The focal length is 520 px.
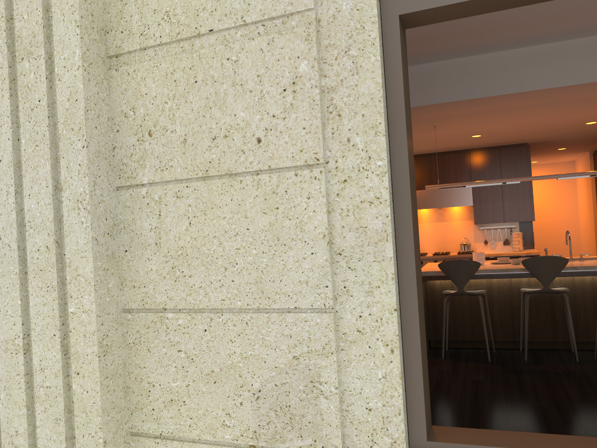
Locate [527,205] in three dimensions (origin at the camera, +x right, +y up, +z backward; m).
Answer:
(3.55, 0.29, -8.01)

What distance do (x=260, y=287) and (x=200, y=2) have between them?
3.86ft

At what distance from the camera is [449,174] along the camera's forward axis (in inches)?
330

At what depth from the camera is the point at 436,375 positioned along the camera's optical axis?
487 cm

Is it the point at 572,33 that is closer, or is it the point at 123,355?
the point at 123,355

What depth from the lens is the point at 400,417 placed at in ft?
6.01

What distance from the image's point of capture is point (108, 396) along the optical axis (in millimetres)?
2154

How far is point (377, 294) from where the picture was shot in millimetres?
1859

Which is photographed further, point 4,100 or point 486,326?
point 486,326

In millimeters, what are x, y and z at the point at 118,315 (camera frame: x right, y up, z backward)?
(-778, -395, -2238)

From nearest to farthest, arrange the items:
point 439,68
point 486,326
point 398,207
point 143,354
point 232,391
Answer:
point 398,207, point 232,391, point 143,354, point 439,68, point 486,326

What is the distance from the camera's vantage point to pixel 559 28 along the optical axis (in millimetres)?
4359

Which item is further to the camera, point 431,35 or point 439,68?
point 439,68

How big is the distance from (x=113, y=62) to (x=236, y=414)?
159 cm

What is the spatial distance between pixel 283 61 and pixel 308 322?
99 centimetres

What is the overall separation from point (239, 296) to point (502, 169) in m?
7.09

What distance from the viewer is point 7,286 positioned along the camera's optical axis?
2317 millimetres

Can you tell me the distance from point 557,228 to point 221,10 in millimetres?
11074

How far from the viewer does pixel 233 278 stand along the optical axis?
6.72 feet

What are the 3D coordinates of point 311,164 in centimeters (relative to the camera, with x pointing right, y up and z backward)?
(5, 22, -193)

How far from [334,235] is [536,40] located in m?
3.74

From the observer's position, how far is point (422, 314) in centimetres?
196

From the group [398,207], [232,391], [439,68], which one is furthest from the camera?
[439,68]
